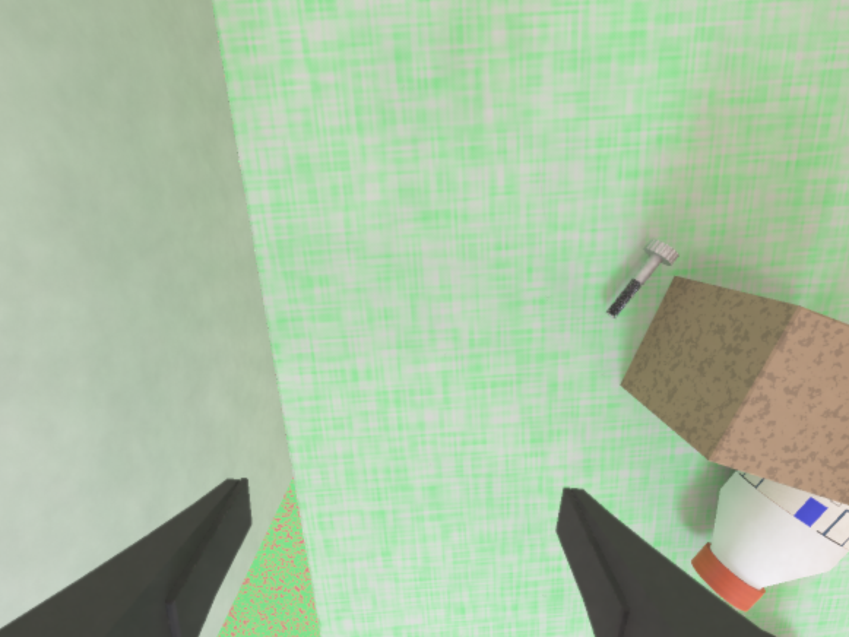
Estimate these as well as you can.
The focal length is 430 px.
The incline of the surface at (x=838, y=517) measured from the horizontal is 18 degrees.
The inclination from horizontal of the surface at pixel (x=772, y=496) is 69 degrees.
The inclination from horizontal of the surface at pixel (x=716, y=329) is 90 degrees.
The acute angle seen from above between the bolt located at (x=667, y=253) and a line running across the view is 56 degrees.
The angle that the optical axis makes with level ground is 76 degrees.
